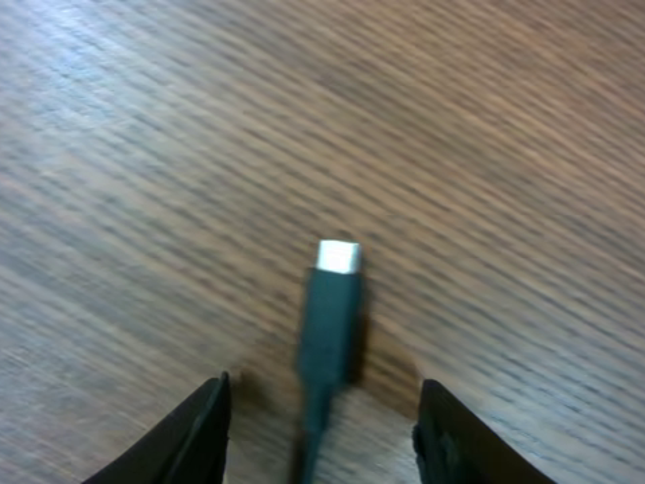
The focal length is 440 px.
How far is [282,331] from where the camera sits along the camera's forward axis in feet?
0.320

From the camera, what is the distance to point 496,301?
0.323 ft

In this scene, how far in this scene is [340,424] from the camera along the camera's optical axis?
9.9 centimetres

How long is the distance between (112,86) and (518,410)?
116 mm

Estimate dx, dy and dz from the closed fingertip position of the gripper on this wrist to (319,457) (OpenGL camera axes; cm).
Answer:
(-0.1, -1.5, -0.4)

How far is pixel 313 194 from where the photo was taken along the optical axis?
9.6 cm

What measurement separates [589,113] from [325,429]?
0.092 m

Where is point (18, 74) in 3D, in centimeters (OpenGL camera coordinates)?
(-6.5, 3.6, -9.3)

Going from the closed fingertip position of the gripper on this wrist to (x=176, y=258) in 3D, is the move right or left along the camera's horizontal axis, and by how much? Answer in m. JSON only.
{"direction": "left", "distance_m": 0.032}

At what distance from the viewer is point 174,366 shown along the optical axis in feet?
0.319

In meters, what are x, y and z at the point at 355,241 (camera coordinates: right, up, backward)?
(0.007, 0.000, -0.097)

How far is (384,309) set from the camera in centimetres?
9.8

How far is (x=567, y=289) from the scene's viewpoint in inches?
3.88

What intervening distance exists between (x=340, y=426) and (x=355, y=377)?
0.039 feet

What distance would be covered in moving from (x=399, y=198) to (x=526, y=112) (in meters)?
0.034

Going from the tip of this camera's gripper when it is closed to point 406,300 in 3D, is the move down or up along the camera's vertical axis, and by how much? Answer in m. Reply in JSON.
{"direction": "up", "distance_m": 0.021}

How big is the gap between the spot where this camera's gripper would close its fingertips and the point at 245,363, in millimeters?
19

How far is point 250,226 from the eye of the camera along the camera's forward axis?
3.78 inches

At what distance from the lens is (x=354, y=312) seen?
0.095 metres

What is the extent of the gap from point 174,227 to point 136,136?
0.070ft

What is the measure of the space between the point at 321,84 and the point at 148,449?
76 millimetres

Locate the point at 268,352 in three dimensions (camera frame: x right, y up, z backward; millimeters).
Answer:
(-12, -25, -98)
